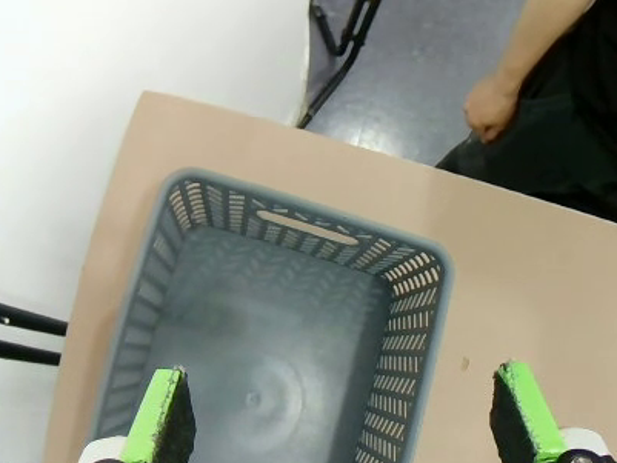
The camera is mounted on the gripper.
estimated depth of the empty grey lattice basket near [285, 371]:
49.6cm.
the point at [350, 174] observed depth:
54.8cm.
3D dist the empty grey lattice basket near [285, 371] to the point at [422, 319]:
14.0cm.
distance between the point at [451, 2] and the point at [350, 174]:
141.3cm.
